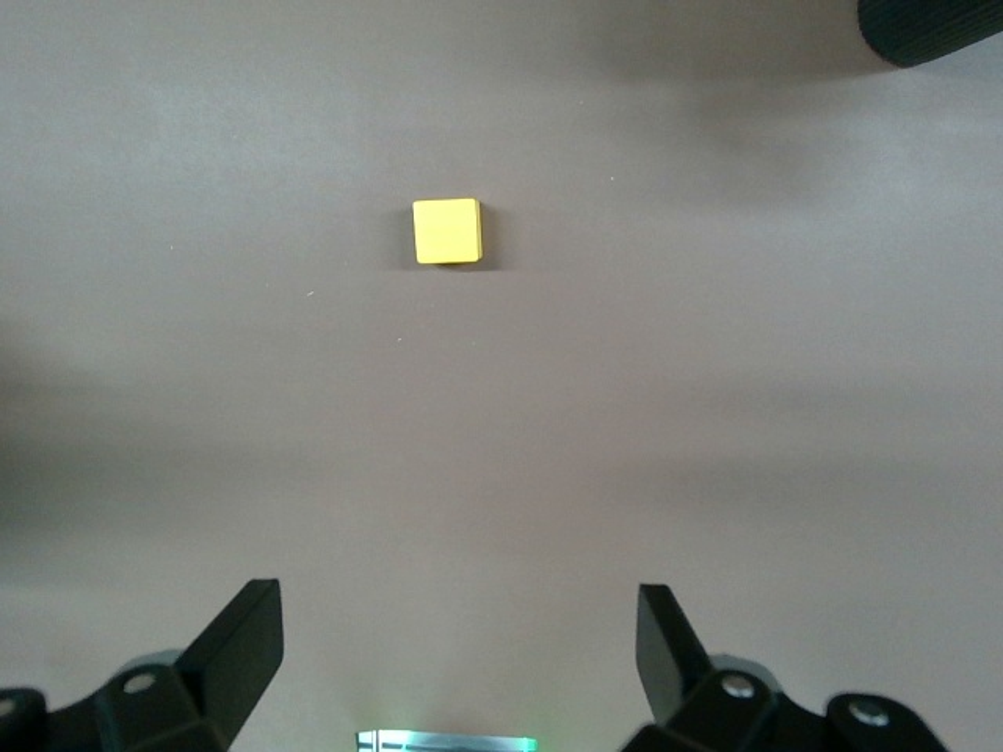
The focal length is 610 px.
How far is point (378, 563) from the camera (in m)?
0.608
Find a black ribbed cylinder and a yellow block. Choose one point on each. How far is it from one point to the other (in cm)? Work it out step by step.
Black ribbed cylinder: at (911, 32), depth ≈ 42.8 cm
Yellow block: at (447, 223), depth ≈ 47.9 cm
Offset in the image plane ≈ 35.7 cm
Depth offset = 47.9 − 42.8 = 5.1 cm
Straight-line distance = √(offset in the image plane² + depth offset²) = √(35.7² + 5.1²) = 36.1 cm
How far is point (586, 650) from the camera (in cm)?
62.1
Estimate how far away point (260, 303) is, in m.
0.550
